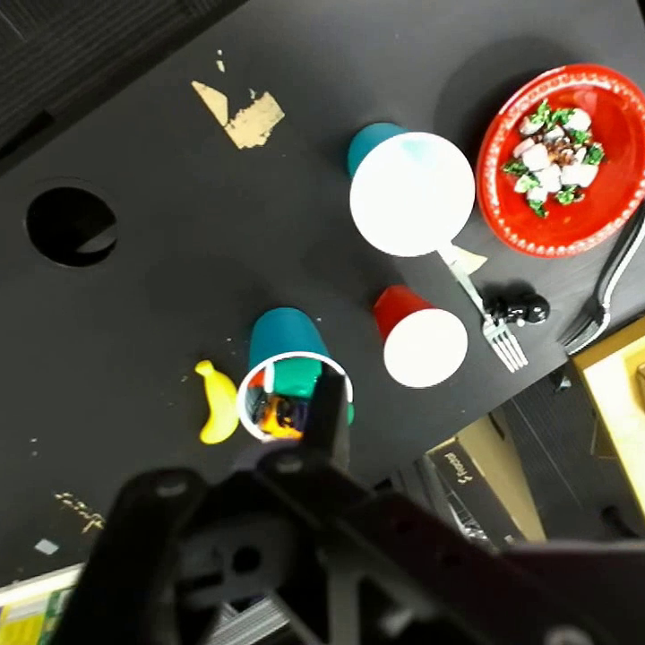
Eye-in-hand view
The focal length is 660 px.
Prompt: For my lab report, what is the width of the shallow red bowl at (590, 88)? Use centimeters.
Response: roughly 17.9cm

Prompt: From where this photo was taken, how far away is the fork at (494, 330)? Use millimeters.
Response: roughly 738mm

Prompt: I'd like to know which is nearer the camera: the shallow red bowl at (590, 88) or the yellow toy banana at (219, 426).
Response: the shallow red bowl

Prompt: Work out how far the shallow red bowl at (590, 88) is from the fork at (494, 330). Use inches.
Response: roughly 10.8in

